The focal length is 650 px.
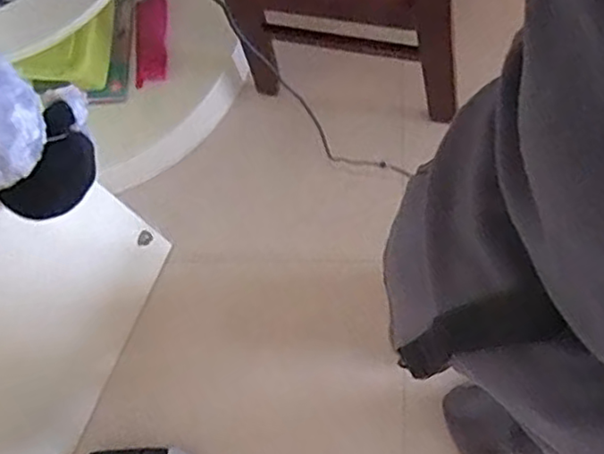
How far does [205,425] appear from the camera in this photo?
132.9cm

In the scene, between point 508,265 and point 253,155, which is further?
point 253,155

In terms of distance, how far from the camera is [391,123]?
1485 mm

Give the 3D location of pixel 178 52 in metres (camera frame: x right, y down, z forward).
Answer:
(-0.261, -0.367, 1.415)

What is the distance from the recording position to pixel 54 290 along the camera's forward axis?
3.611 feet

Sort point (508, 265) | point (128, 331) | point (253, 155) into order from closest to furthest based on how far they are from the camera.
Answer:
1. point (508, 265)
2. point (128, 331)
3. point (253, 155)

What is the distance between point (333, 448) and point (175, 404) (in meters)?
0.347

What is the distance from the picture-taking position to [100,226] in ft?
3.767

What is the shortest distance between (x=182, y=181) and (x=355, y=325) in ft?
1.681

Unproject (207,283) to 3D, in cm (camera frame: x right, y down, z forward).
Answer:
(-21.0, 12.7, 144.6)

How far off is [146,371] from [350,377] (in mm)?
440

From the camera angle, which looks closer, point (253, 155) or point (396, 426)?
point (396, 426)

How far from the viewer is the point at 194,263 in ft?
4.783

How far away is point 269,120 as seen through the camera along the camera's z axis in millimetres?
1520

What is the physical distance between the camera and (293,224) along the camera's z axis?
149.1 cm

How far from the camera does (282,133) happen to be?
1518 millimetres

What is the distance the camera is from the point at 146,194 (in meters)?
1.488

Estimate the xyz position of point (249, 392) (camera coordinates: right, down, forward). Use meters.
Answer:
(-0.111, 0.354, 1.370)

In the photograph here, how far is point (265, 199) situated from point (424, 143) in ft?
1.252

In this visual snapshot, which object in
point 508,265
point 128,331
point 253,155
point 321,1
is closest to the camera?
point 508,265

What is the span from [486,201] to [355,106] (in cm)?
108.7

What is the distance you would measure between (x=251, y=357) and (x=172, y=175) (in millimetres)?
454

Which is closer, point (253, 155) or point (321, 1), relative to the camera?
point (321, 1)
